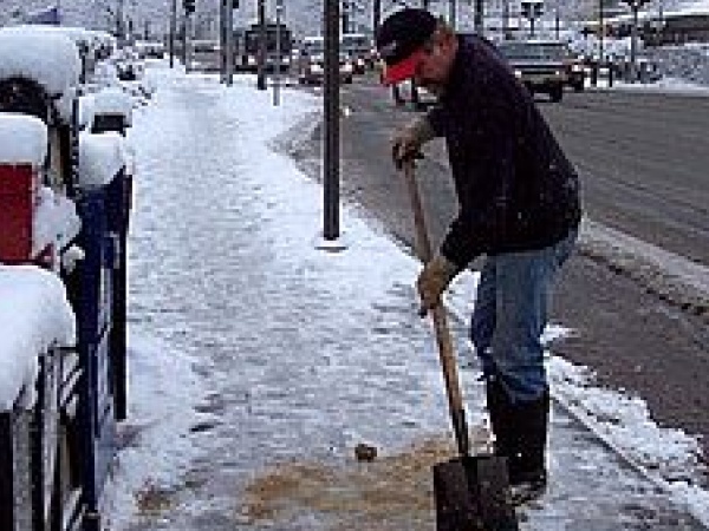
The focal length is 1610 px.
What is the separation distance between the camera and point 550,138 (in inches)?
211

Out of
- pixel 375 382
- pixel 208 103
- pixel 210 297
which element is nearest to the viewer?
pixel 375 382

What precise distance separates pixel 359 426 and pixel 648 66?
6132 centimetres

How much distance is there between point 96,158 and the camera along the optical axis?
5358mm

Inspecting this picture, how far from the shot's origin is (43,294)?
3.55 m

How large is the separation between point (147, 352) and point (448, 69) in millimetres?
3194

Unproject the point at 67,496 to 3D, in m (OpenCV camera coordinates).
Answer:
(-0.80, 0.65, 4.48)

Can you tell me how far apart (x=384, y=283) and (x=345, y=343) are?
193cm

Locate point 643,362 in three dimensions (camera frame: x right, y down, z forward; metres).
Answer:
(1.45, 0.49, 8.07)

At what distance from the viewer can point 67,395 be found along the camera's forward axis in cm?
434

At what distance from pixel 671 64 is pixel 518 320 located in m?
61.6

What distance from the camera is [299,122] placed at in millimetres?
28850

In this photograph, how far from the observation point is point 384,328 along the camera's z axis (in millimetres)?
8612

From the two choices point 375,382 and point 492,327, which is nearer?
point 492,327

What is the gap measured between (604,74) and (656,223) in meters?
55.7

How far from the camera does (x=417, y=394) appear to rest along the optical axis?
7.10m

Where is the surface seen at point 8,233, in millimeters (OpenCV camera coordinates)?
(-828, -78, 3838)

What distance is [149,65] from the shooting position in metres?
72.3

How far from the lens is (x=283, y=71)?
62.1m

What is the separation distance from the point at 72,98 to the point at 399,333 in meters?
3.98

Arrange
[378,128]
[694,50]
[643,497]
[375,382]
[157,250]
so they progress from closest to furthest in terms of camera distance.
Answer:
[643,497] < [375,382] < [157,250] < [378,128] < [694,50]

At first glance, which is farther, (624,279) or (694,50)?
(694,50)

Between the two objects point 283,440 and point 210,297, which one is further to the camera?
point 210,297
